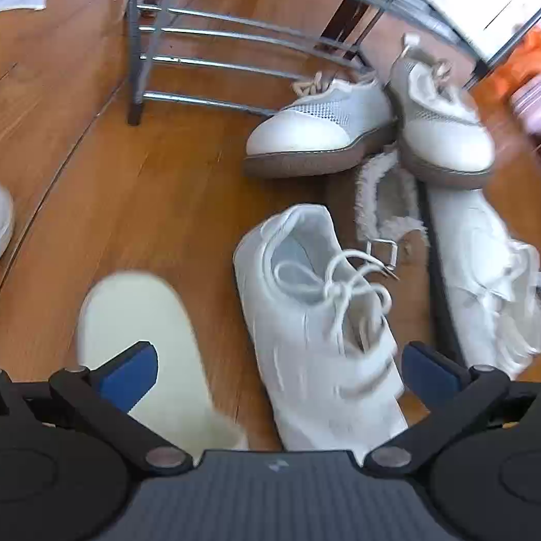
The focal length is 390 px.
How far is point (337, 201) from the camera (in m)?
0.371
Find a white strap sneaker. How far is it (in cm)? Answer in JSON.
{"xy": [317, 320], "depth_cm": 25.5}
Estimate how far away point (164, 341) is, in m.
0.258
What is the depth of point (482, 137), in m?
0.331
